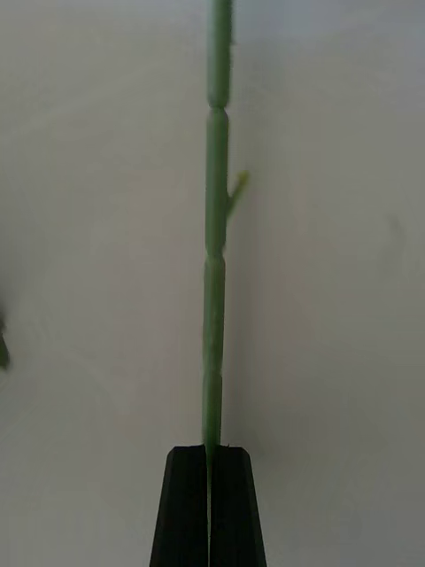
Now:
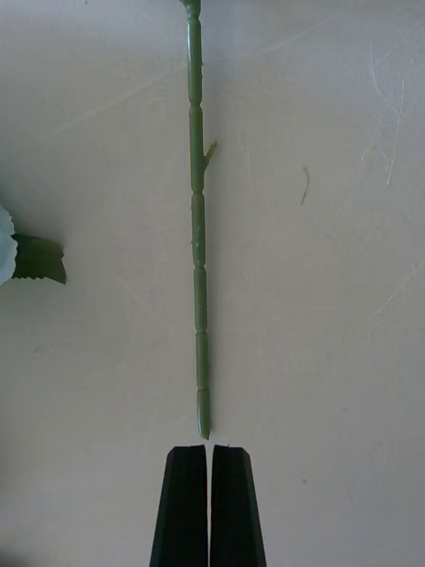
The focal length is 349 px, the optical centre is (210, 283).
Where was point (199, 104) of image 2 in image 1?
[224, 109]
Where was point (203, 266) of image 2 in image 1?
[219, 362]
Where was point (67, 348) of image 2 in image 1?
[12, 457]
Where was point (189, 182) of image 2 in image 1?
[201, 234]
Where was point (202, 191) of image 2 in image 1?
[222, 253]
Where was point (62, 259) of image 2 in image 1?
[4, 333]
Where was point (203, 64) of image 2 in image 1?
[234, 43]
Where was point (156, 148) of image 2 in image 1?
[150, 177]
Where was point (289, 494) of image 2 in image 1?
out of view
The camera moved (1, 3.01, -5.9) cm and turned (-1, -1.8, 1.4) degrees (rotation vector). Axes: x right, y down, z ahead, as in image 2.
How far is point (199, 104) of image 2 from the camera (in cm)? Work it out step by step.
Match in image 1: (224, 109)
Lens distortion: small
Corrected for the turn = (224, 109) rotated by (1, 1.8, -1.4) degrees = (231, 101)
Shift in x = 231 - 199 = 32 px
Pixels from centre = 231 - 210 = 21 px
Depth = (focal length * move right - pixels from centre * move ahead) / shift = (349 * 1 - 21 * (-5.9)) / 32 = (349 - (-123.9)) / 32 = 472.9 / 32 = 14.8 cm
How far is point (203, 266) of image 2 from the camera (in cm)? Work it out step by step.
Match in image 1: (219, 362)
Lens distortion: small
Corrected for the turn = (219, 362) rotated by (1, 1.8, -1.4) degrees = (232, 355)
Shift in y = 355 - 266 = 89 px
Pixels from centre = 355 - 283 = 72 px
Depth = (focal length * move down - pixels from centre * move ahead) / shift = (349 * 3.01 - 72 * (-5.9)) / 89 = (1050.49 - (-424.8)) / 89 = 1475.29 / 89 = 16.6 cm
